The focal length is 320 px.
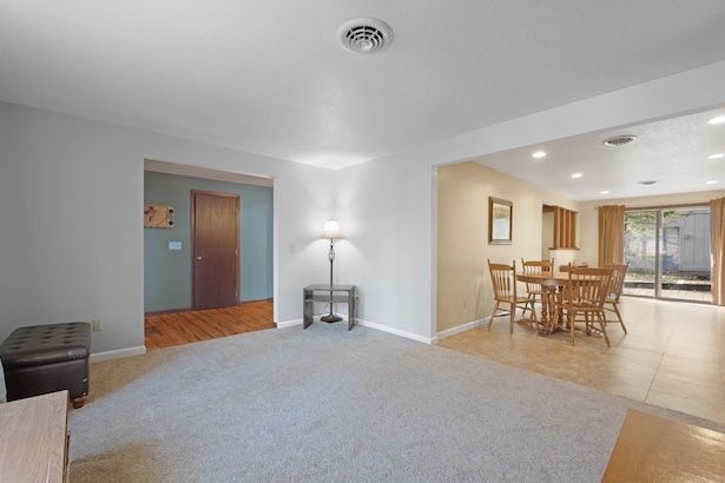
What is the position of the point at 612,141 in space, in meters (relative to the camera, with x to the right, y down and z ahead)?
(2.76, -1.10, 3.58)

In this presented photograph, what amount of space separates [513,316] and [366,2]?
4.09 m

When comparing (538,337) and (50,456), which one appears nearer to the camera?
(50,456)

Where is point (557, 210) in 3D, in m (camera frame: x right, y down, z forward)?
(4.40, -0.70, 7.32)

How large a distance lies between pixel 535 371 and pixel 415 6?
10.1 feet

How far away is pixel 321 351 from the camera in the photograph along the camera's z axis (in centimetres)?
347

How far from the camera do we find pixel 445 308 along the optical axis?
412cm

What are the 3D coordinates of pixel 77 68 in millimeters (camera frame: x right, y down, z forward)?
(-1950, -1178, 2176)

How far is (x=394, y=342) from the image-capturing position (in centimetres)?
384

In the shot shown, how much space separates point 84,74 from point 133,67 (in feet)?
1.42

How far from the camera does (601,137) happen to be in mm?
3465

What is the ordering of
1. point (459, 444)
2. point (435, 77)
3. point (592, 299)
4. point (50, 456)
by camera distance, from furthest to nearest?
1. point (592, 299)
2. point (435, 77)
3. point (459, 444)
4. point (50, 456)

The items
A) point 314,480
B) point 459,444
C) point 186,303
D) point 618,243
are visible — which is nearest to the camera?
point 314,480

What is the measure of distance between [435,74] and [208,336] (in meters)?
3.87

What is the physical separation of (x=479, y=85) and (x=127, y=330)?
399cm

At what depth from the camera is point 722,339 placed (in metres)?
4.08

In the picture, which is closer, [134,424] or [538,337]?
[134,424]

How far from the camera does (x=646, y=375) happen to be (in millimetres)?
2932

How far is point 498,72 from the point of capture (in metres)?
2.22

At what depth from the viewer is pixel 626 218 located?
25.6 feet

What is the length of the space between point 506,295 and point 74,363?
4777 mm

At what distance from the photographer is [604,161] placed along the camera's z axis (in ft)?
14.8
